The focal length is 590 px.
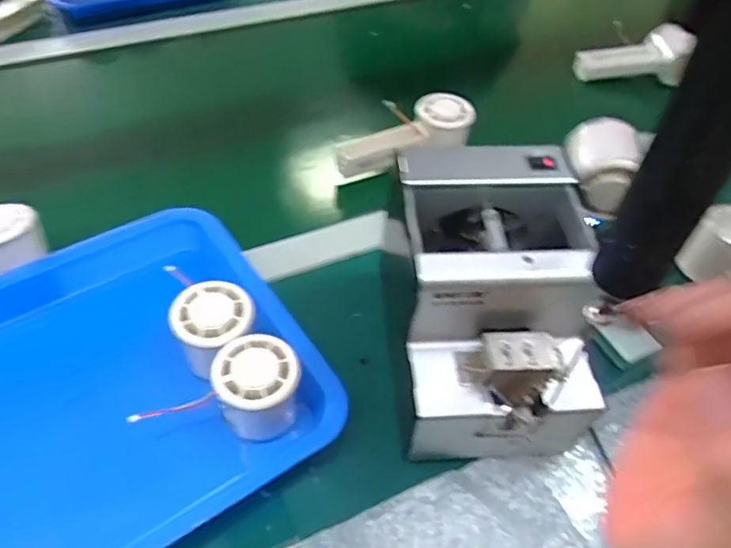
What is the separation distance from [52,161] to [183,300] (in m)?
1.254

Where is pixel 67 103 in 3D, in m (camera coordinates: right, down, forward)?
(-0.701, -0.401, 1.384)

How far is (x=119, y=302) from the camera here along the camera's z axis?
47.8cm

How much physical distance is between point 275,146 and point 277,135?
3.0cm

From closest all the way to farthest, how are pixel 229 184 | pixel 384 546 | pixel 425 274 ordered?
pixel 425 274
pixel 384 546
pixel 229 184

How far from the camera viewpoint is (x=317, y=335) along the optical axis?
497 millimetres

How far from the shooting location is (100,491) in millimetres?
431

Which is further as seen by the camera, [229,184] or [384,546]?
[229,184]

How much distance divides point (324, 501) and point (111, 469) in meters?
0.164

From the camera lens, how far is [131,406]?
1.506 ft

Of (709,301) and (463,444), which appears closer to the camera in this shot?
(709,301)

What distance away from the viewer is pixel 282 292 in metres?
0.513

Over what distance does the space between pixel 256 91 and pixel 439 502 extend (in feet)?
4.388

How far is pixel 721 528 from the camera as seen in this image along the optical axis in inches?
6.80

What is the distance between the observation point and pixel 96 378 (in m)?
0.458

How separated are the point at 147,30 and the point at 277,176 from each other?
0.875 m

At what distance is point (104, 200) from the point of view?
1583 millimetres

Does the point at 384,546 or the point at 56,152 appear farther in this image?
the point at 56,152

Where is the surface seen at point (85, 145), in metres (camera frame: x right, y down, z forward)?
(-0.704, -0.323, 1.475)

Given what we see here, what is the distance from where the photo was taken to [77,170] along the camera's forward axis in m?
1.507

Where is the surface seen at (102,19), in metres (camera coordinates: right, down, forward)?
(-0.365, -0.353, 0.816)

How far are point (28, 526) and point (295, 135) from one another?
4.505 feet

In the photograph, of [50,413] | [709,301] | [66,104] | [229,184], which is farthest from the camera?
[229,184]
